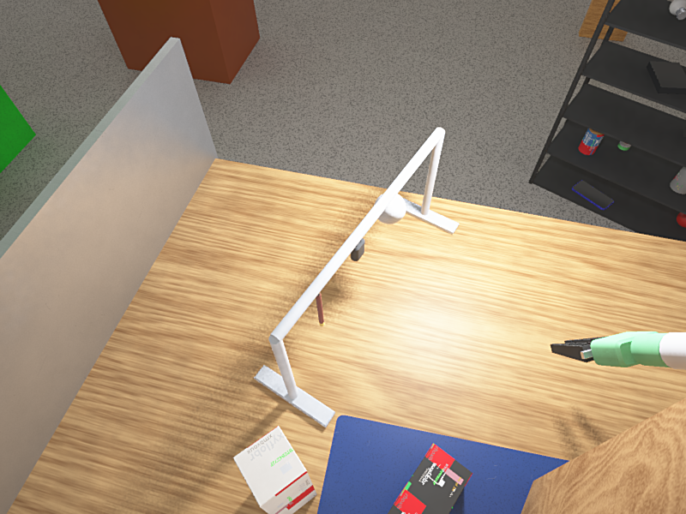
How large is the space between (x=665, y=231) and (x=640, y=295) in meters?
1.153

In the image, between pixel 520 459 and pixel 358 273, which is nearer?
pixel 520 459

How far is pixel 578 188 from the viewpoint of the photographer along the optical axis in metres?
1.990

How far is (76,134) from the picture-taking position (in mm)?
2273

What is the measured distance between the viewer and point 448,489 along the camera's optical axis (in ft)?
2.266

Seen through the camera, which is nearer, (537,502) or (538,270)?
(537,502)

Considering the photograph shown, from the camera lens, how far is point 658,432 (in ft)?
1.405

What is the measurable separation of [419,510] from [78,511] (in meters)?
0.540

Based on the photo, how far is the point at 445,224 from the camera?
41.24 inches

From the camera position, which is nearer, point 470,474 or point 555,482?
point 555,482

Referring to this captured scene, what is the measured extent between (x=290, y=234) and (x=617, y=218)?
150.6cm

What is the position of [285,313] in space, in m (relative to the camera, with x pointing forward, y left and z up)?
(0.943, 0.117, -0.113)

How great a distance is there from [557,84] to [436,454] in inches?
90.44

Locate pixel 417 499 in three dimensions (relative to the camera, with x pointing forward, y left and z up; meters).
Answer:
(0.685, -0.108, -0.354)

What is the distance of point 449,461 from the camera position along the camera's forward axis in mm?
713

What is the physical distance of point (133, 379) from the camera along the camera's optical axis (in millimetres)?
871

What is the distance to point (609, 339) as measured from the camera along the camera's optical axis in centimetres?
63.1
